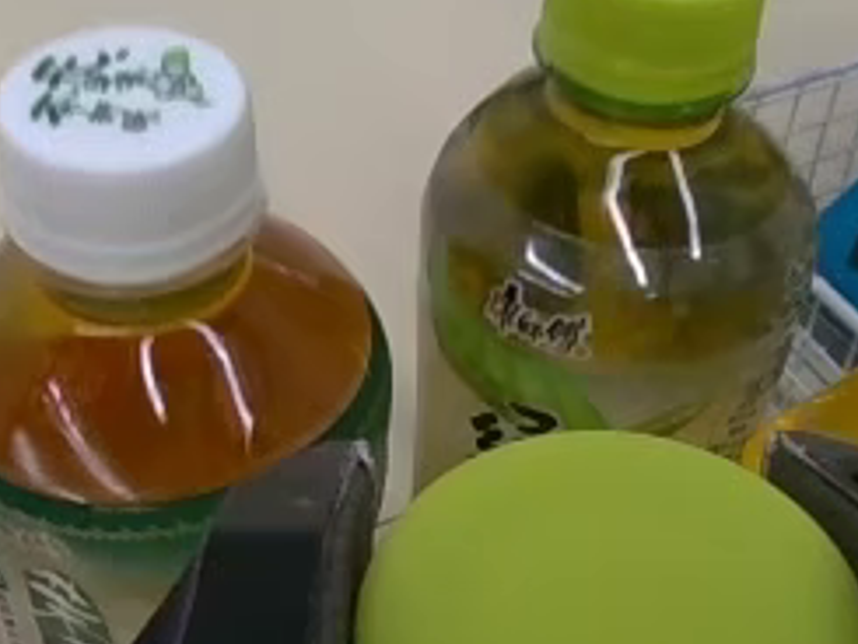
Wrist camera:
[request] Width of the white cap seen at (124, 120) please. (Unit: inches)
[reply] Around 1.1 in
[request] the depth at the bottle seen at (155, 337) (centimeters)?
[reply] Around 16.8 cm
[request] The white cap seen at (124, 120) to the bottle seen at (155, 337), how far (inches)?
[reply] Around 1.1 in
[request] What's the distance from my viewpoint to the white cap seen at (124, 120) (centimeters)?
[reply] Around 15.4 cm
